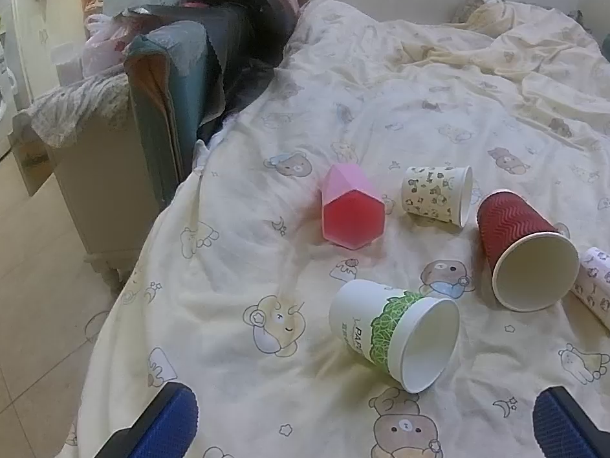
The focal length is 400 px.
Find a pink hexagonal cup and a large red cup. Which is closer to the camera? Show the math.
Pink hexagonal cup: at (352, 207), depth ≈ 38.3 cm
Large red cup: at (535, 263), depth ≈ 33.6 cm
Depths: 33.6 < 38.3
Closer to the camera: large red cup
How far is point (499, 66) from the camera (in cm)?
103.9
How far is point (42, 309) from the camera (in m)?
0.91
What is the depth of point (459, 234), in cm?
43.4
